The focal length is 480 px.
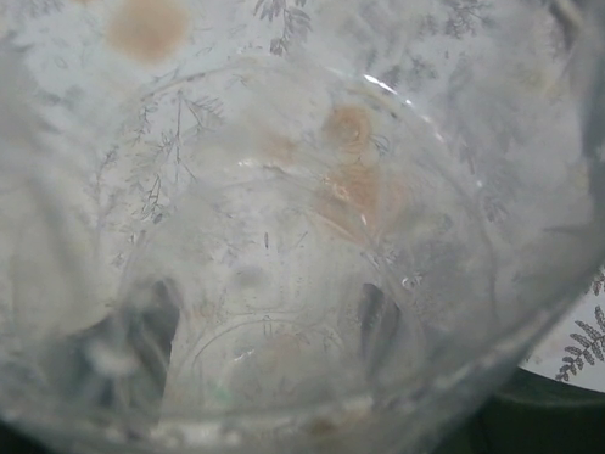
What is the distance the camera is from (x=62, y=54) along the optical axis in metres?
0.281

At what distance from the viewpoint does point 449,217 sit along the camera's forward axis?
22.6 cm

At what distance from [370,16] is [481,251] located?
5.72 inches

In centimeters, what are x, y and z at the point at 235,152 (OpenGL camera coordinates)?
(-3.5, 3.8, -24.6)

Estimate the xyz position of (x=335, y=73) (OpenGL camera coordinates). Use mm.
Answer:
(17, 82, -260)

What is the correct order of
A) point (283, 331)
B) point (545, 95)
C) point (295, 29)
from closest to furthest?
1. point (283, 331)
2. point (545, 95)
3. point (295, 29)

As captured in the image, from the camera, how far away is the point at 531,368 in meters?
0.199

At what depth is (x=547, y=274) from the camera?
0.219m

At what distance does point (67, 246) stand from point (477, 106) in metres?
0.221

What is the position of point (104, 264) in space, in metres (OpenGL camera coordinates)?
(-0.100, -0.019, -0.234)

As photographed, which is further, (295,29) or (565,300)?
(295,29)

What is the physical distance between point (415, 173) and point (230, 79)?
113mm

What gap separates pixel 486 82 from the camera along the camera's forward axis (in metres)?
0.251

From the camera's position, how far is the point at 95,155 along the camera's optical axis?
9.93 inches

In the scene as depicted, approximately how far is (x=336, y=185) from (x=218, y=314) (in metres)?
0.083

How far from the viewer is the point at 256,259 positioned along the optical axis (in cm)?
22.7

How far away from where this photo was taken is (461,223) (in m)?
0.225

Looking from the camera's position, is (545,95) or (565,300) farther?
(545,95)

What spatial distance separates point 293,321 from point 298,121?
0.341 feet

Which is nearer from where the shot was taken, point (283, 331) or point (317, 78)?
point (283, 331)

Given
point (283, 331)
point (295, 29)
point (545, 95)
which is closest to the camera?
point (283, 331)

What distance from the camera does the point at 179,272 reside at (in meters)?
0.229

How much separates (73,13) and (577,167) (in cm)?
30.0
